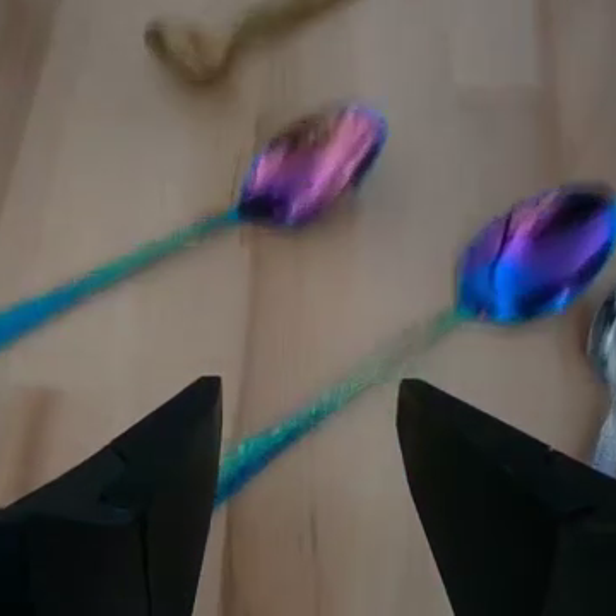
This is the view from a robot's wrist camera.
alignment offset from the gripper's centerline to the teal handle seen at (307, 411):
right 0.1 inches and down 2.0 inches
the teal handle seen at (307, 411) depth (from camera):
8.2 inches
